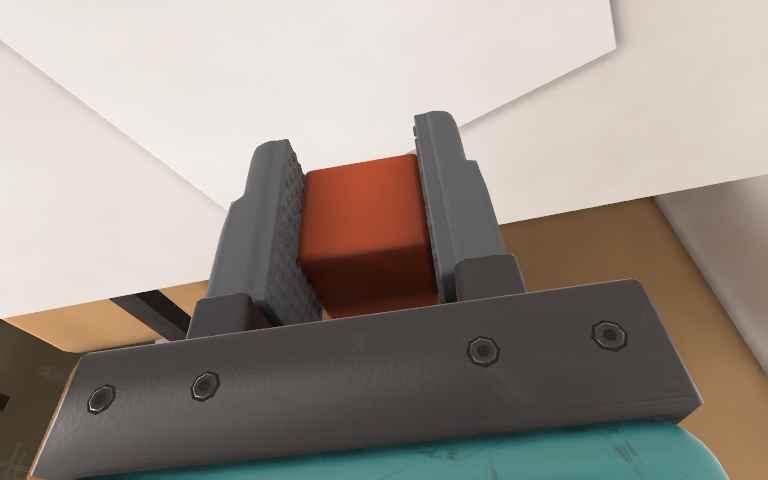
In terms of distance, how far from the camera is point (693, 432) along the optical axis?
0.944 meters

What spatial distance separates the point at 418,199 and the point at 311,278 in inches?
1.36

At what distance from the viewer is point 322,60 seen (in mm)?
222

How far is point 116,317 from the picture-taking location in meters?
0.885

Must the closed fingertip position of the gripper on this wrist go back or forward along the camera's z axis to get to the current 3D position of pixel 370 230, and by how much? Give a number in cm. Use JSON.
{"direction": "back", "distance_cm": 2.4}

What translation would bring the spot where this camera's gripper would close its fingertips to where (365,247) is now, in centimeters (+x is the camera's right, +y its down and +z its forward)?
(0.1, 2.1, -2.6)

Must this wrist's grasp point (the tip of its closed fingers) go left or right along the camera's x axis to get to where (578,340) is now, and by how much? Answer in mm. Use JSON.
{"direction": "right", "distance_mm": 34}

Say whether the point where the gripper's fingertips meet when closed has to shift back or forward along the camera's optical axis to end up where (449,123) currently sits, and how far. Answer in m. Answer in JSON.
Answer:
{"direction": "back", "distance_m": 0.022}

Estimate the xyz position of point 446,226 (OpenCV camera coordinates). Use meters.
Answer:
(0.013, -0.003, 0.087)

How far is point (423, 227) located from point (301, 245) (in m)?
0.031

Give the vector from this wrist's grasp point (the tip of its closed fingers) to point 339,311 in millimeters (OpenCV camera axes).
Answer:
(-7, 40, -6)

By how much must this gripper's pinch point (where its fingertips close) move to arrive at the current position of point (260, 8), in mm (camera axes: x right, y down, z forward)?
(-52, -90, 71)

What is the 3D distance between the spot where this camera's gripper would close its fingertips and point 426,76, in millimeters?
128

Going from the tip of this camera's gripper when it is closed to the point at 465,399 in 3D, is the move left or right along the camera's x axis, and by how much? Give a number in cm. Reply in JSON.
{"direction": "right", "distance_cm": 1.7}

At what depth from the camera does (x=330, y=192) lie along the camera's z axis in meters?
0.118

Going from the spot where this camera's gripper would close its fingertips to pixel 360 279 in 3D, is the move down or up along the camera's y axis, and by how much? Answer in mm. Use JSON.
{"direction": "down", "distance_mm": 30}

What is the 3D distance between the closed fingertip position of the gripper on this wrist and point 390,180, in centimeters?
1.6

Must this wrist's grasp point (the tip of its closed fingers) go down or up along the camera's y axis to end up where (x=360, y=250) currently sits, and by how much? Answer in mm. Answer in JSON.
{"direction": "down", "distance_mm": 22}

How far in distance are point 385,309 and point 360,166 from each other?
0.138ft

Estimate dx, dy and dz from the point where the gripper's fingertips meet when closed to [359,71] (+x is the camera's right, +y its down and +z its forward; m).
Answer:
(-0.007, -0.071, 0.098)
